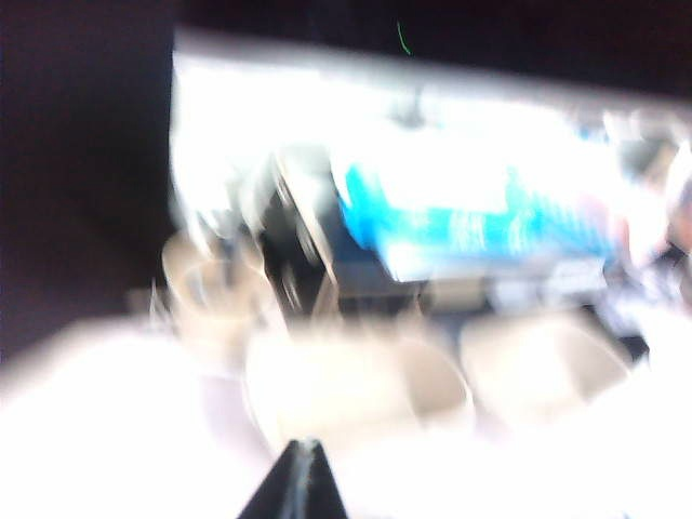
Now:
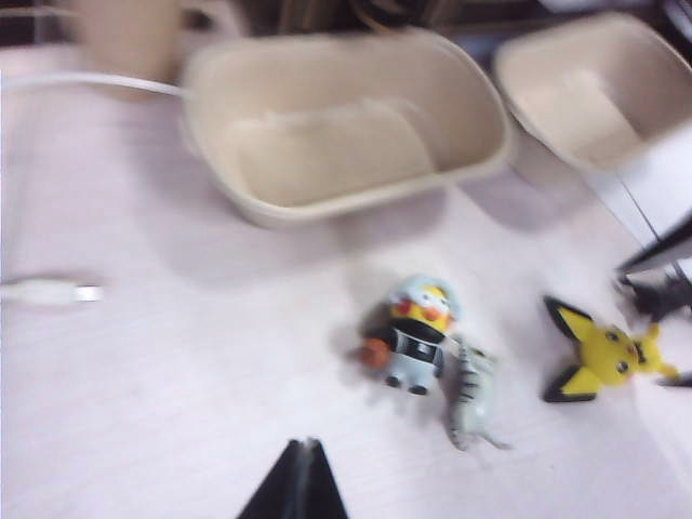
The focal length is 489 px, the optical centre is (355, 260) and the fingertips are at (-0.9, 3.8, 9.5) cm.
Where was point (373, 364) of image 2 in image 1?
out of view
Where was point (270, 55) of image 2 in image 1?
[302, 350]
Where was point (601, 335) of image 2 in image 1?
out of view
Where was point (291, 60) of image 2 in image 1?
[316, 353]
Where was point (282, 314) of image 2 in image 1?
out of view
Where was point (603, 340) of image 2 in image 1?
out of view
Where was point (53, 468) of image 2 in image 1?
out of view
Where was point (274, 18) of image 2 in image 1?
[307, 314]
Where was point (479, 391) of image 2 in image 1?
out of view
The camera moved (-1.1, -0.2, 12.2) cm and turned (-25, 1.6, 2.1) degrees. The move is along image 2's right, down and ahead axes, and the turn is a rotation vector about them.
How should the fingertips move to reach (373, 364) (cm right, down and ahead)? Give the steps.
In image 1: out of view, so can't triangulate
Depth ≈ 24.8 cm
Right of the camera = (x - centre x) · depth / focal length = (373 - 355) · 24.8 / 489 = 0.9 cm
Down from the camera = (y - centre y) · depth / focal length = (364 - 260) · 24.8 / 489 = 5.3 cm
Offset = (right, down, depth) - fingertips = (0.9, 5.3, 24.8) - (-0.9, 3.8, 9.5) = (1.8, 1.5, 15.3) cm
Between the fingers? no
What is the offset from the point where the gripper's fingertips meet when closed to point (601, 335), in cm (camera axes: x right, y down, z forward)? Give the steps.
In image 1: out of view, so can't triangulate
Depth ≈ 28.6 cm
Right of the camera = (x - centre x) · depth / focal length = (601 - 355) · 28.6 / 489 = 14.4 cm
Down from the camera = (y - centre y) · depth / focal length = (335 - 260) · 28.6 / 489 = 4.4 cm
Offset = (right, down, depth) - fingertips = (14.4, 4.4, 28.6) - (-0.9, 3.8, 9.5) = (15.3, 0.6, 19.1) cm
Between the fingers? no
